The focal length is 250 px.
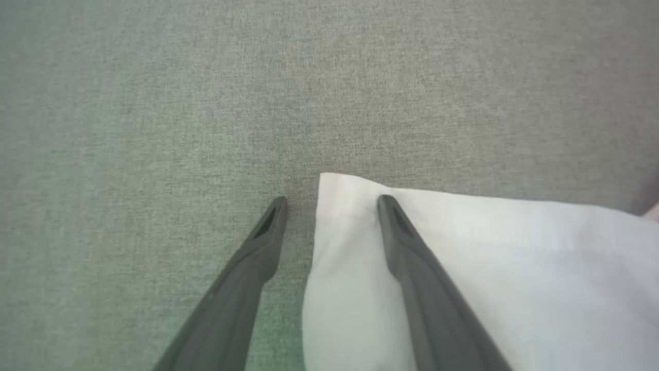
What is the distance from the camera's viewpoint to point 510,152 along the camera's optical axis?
10.5cm

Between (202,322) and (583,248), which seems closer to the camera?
(202,322)

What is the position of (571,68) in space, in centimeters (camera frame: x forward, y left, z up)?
(11.1, -11.4, 6.0)

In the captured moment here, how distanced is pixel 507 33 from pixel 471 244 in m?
0.103

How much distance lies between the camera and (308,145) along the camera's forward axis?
4.26 inches

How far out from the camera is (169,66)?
0.391 feet

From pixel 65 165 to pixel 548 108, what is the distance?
0.227 metres

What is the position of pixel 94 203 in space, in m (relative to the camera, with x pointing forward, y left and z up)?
(0.110, 0.108, -0.004)

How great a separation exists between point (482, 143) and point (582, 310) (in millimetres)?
75

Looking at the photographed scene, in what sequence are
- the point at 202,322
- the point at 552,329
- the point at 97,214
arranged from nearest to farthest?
the point at 202,322, the point at 552,329, the point at 97,214

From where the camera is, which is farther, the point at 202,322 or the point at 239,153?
the point at 239,153

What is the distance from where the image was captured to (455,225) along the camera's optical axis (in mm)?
100

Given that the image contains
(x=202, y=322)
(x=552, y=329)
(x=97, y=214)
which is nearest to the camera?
(x=202, y=322)

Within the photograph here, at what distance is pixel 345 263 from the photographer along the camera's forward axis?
99 millimetres

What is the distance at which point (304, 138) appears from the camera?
109mm

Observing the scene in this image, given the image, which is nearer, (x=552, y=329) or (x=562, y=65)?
(x=552, y=329)

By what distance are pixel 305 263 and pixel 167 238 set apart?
0.061 m

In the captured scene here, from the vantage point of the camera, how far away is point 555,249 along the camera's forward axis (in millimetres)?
95

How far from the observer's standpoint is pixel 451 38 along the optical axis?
0.115 meters

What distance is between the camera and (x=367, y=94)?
11.1cm

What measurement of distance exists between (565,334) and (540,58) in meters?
0.119

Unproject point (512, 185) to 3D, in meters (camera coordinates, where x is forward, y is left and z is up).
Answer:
(0.103, -0.076, 0.004)

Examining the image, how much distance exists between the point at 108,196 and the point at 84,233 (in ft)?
0.067
